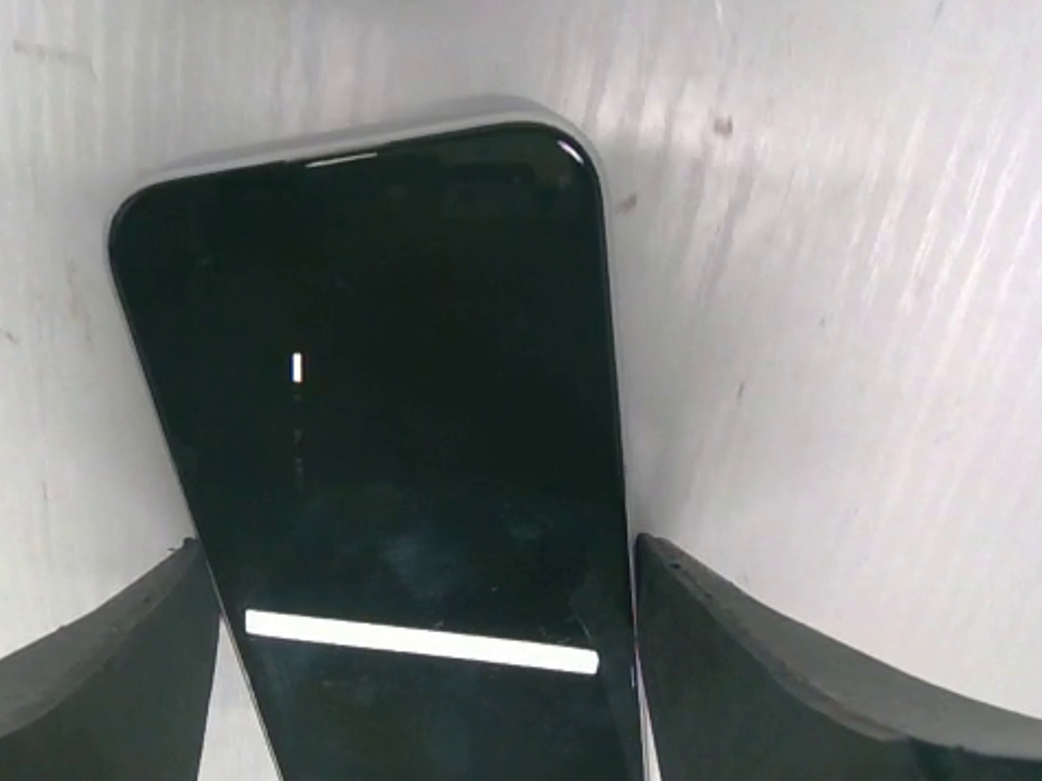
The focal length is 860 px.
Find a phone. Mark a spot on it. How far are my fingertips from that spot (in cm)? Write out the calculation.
Where the fingertips would meet: pixel (429, 560), depth ≈ 14.9 cm
Phone: pixel (391, 492), depth ≈ 13.8 cm
Ahead = object depth - fingertip depth = 13.8 - 14.9 = -1.1 cm
Right of the fingertips ≈ -0.6 cm
Down from the fingertips ≈ -1.2 cm
Total distance = sqrt(ahead^2 + right^2 + down^2) = sqrt((-1.1)^2 + (-0.6)^2 + (-1.2)^2) = 1.7 cm
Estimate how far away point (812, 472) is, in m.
0.146
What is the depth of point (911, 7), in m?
0.116
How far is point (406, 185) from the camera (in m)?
0.118
